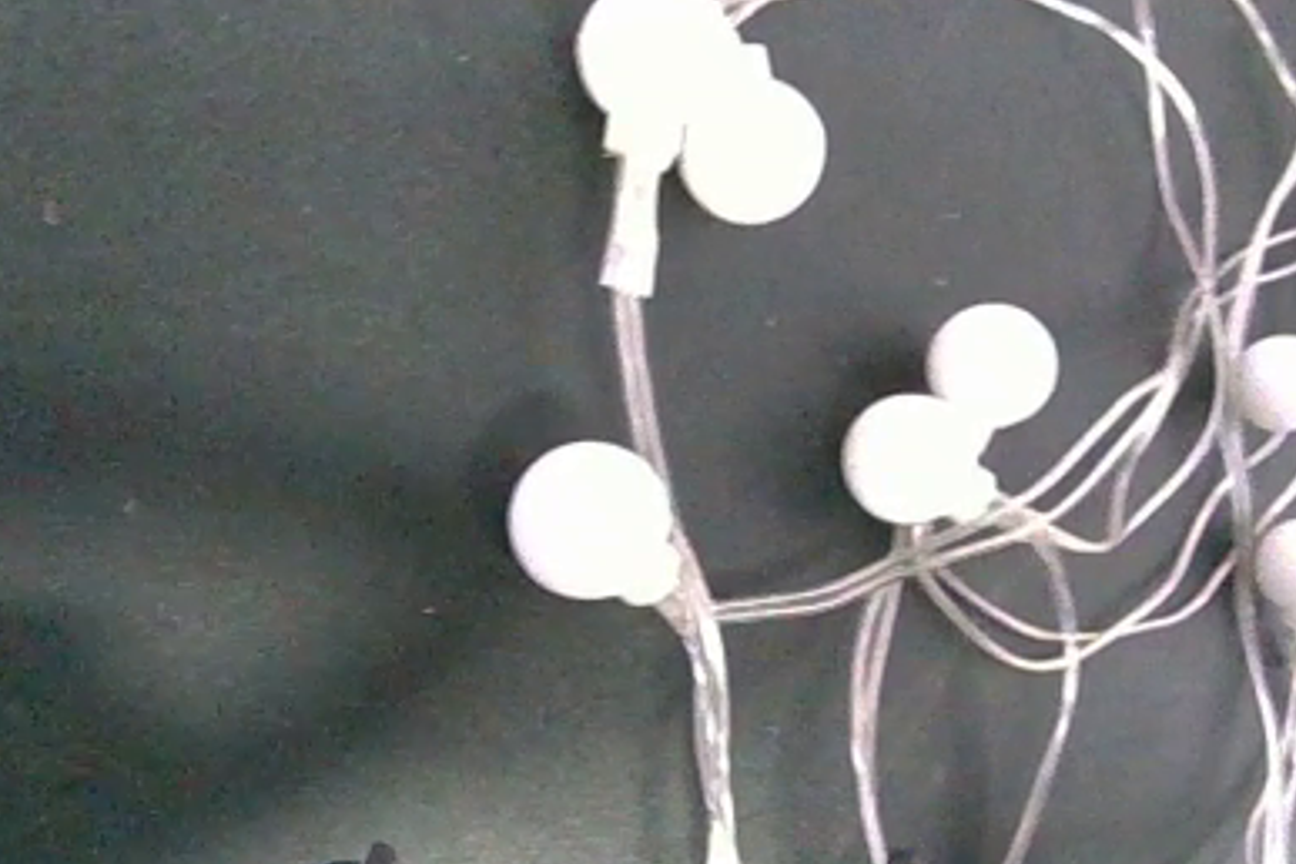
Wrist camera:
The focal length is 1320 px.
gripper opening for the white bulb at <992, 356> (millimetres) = 16
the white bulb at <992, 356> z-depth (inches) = 6
